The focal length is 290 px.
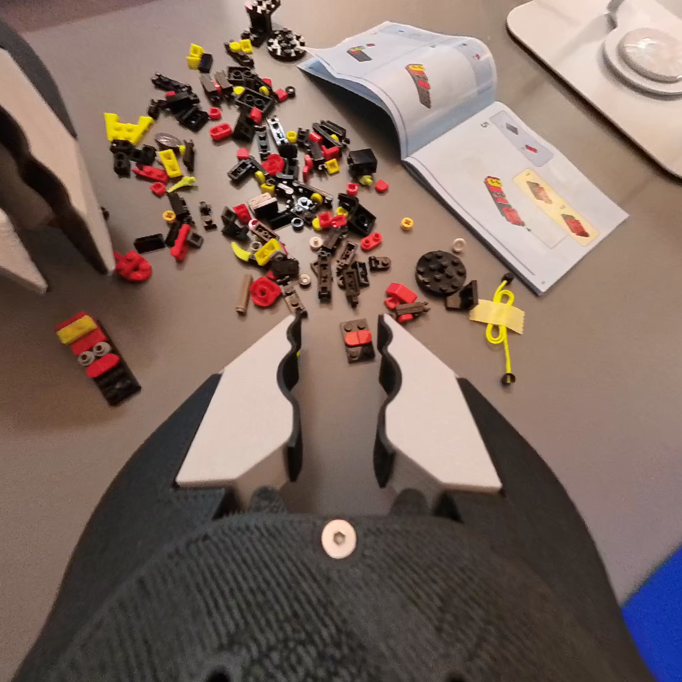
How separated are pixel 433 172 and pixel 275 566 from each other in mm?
236

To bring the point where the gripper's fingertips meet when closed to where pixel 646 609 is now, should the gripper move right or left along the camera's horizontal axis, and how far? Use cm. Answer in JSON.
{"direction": "right", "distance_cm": 14.0}

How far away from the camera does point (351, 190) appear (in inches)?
7.75

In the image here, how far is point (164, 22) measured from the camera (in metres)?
0.23

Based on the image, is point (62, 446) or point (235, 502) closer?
point (235, 502)

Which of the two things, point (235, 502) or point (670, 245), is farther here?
point (670, 245)

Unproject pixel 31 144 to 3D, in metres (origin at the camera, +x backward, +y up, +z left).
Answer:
(-0.119, 0.081, 0.128)

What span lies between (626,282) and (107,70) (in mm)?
406

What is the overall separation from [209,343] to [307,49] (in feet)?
0.78

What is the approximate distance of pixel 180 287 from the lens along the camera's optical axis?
0.17 metres

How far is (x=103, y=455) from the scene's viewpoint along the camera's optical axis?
0.14 m

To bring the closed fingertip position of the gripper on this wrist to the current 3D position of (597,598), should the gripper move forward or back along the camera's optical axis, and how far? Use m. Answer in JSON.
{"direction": "back", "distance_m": 0.106}

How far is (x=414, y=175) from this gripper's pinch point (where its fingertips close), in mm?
131

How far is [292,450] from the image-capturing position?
7.1 centimetres

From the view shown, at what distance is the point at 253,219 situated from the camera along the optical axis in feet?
0.61

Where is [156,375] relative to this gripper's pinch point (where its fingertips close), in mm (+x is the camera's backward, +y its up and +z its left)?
(-5, -34, 101)

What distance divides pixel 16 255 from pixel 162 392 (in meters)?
0.08

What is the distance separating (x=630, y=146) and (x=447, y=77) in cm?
16.4

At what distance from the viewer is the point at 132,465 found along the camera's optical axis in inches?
2.57

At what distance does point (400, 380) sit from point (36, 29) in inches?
15.12

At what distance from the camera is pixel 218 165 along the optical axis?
199 mm

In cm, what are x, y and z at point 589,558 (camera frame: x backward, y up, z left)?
(-5.1, -3.9, -4.4)

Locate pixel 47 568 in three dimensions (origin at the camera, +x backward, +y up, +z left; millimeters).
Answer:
(-130, -104, 134)

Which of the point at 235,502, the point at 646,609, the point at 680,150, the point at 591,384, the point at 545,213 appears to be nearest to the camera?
the point at 235,502

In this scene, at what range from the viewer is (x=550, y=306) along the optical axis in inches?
7.32

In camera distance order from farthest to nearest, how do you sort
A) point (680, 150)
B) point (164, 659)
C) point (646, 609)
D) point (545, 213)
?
point (680, 150) > point (545, 213) > point (646, 609) > point (164, 659)

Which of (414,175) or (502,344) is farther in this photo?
(414,175)
